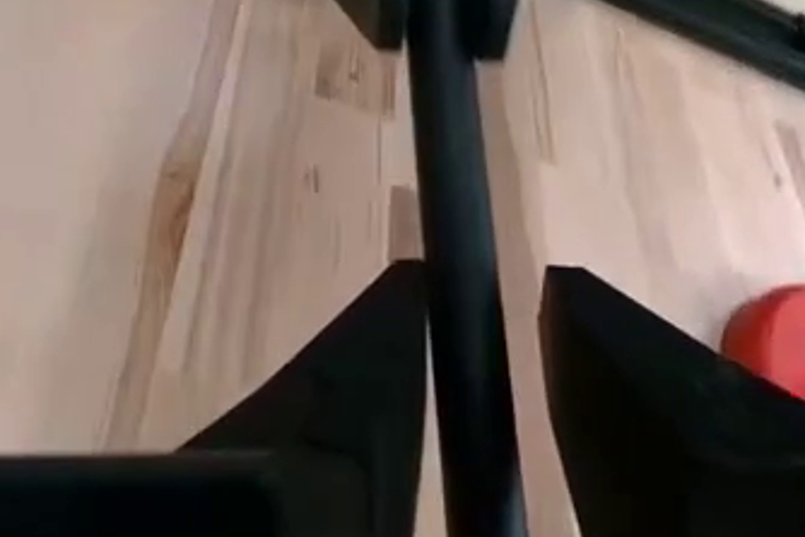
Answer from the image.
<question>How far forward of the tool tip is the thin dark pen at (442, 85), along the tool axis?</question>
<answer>Close to 0.014 metres.</answer>
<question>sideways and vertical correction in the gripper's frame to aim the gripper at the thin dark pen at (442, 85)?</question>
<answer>It's 0.008 metres to the left and 0.025 metres up in the gripper's frame.</answer>
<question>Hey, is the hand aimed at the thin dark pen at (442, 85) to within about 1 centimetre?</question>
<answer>No</answer>
